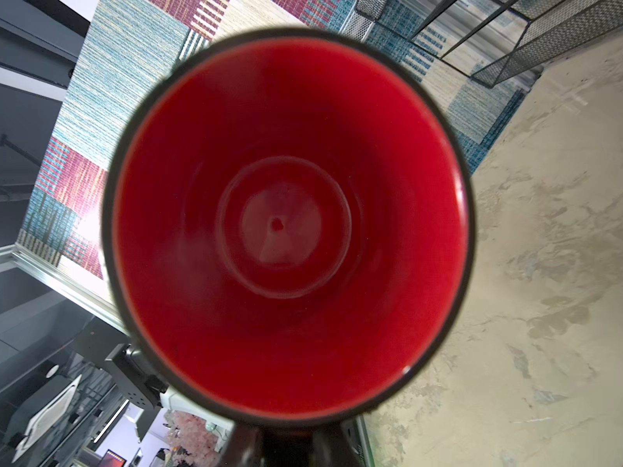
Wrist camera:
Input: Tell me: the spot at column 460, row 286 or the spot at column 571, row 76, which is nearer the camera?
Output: The spot at column 460, row 286 is closest.
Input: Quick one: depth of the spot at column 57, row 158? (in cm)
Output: Approximately 62.8 centimeters.
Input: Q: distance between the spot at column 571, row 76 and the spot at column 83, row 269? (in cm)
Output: That's roughly 115.8 centimeters.
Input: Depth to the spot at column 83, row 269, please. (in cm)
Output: Around 68.9 centimeters.
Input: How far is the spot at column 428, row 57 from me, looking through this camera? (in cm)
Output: It's roughly 62.0 centimeters from the lens.
